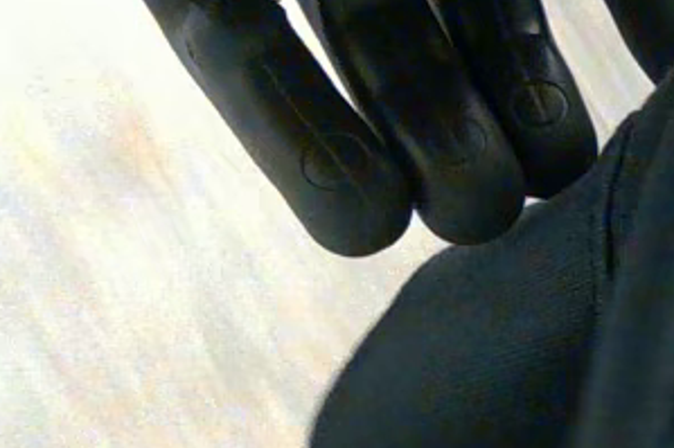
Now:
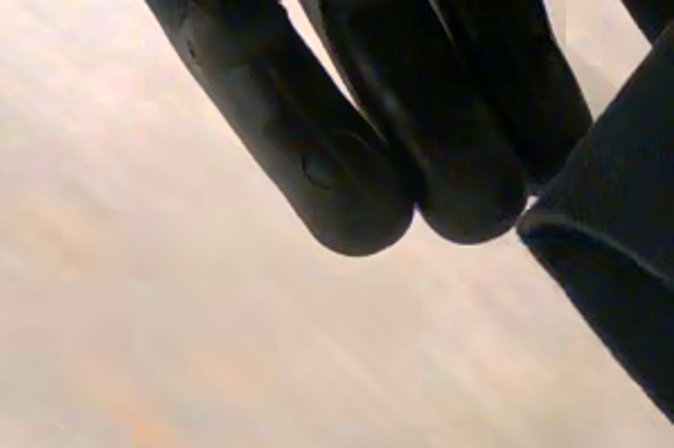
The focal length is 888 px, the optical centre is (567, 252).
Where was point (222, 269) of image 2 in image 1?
out of view
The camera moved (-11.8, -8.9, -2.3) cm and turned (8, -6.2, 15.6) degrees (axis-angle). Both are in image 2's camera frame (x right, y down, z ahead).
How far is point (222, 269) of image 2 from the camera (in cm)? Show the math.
Same point in image 1: out of view, so can't triangulate
Depth: about 54.3 cm
